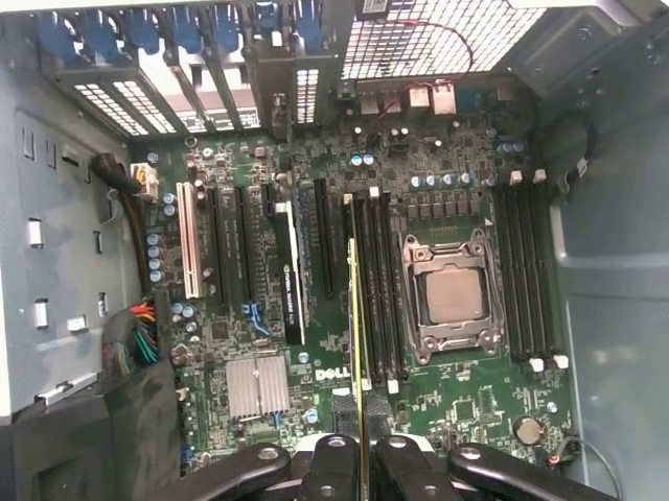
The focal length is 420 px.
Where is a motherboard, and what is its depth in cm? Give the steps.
Pixel: (258, 218)
Edge pixels: (170, 320), (551, 268)
Size in the image = sqrt((551 - 170)^2 + (320 - 268)^2) = 385 px
Real size ≈ 30.4 cm
Depth = focal length * real size / size in the image = 420 * 30.4 / 385 = 33.2 cm
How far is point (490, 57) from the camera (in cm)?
28.3
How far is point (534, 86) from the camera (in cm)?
29.1
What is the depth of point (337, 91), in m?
0.306
